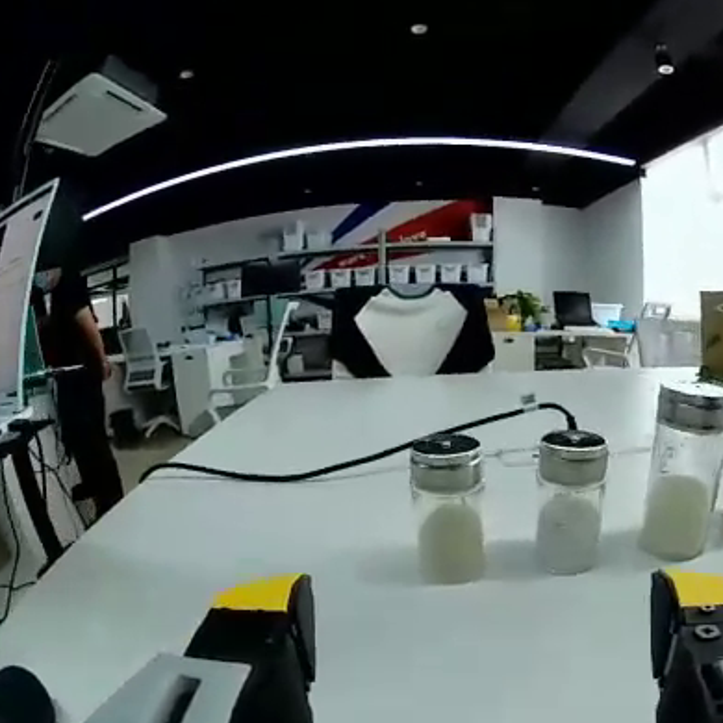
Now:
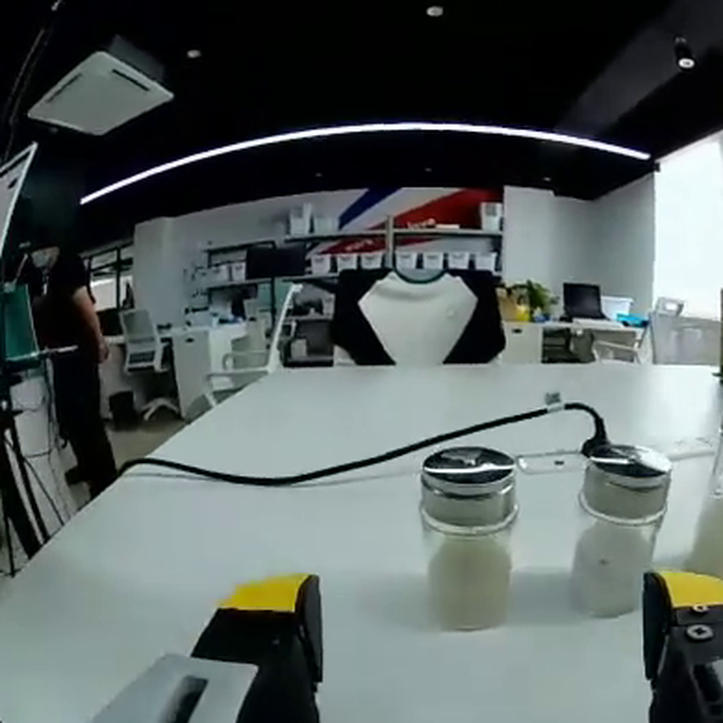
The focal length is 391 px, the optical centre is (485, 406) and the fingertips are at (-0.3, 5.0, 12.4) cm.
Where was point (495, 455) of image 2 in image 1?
[467, 439]
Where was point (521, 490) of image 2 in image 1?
[492, 470]
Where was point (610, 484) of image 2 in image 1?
[560, 459]
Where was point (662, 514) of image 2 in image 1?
[604, 483]
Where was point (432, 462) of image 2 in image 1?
[418, 446]
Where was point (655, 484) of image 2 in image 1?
[594, 457]
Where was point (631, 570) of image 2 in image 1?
[581, 532]
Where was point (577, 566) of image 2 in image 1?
[540, 532]
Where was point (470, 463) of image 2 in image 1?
[447, 444]
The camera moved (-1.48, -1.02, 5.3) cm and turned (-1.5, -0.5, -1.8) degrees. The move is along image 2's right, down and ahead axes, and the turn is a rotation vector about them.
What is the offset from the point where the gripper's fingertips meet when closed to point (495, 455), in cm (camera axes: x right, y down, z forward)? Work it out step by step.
Same point in image 1: (467, 439)
Lens distortion: small
Without the rotation = (467, 439) rotated by (1.5, 0.5, 1.8) degrees = (470, 428)
Disparity in y = 428 - 455 = -27 px
Pixels from centre = 428 - 406 = 22 px
Depth = (focal length * move down - pixels from centre * move ahead) / disparity = (391 * (-1.02) - 22 * 5.3) / (-27) = (-398.82 - 116.6) / (-27) = -515.42 / (-27) = 19.1 cm
Right of the camera = (x - centre x) * depth / focal length = (495 - 485) * 19.1 / 391 = 0.5 cm
Down from the camera = (y - centre y) * depth / focal length = (455 - 406) * 19.1 / 391 = 2.4 cm
Offset = (right, down, depth) - fingertips = (0.5, 2.4, 19.1) - (-0.3, 5.0, 12.4) = (0.8, -2.6, 6.7) cm
Would closing now pinch that exact spot? no
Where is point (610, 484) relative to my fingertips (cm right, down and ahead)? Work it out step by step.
Same point in image 1: (560, 459)
Lens distortion: too large to triangulate
Estimated depth: about 17.2 cm
Right of the camera: about 5.8 cm
Down from the camera: about 3.6 cm
Offset = (right, down, depth) - fingertips = (5.8, 3.6, 17.2) - (-0.3, 5.0, 12.4) = (6.1, -1.4, 4.8) cm
Would closing now pinch that exact spot? no
